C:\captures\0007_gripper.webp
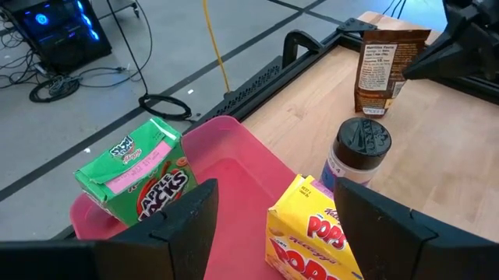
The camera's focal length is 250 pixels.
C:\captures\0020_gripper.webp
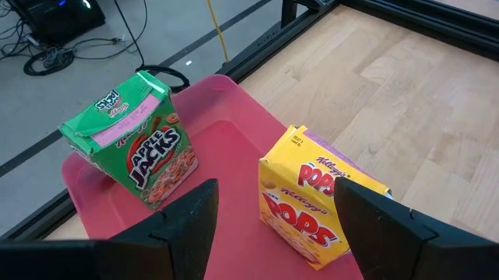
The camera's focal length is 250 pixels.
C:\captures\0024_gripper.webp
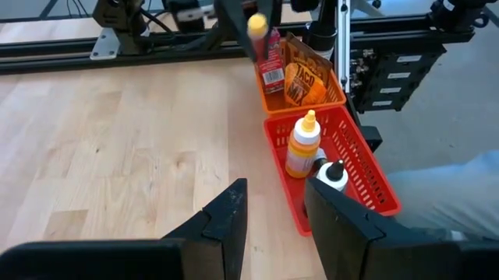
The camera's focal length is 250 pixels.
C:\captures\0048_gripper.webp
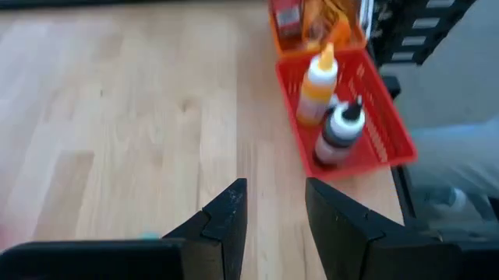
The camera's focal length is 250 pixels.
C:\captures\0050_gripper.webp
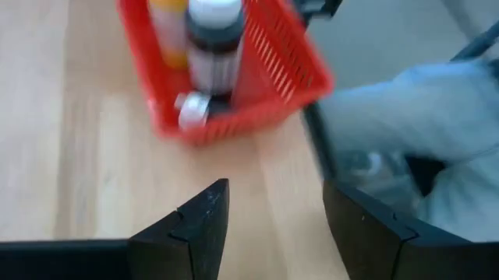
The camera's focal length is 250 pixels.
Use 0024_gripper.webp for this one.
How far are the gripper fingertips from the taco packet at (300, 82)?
~10.6 inches

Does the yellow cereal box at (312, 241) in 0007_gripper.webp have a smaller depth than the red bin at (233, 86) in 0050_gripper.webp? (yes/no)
Yes

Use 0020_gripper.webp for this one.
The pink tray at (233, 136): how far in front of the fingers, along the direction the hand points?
~7.9 inches

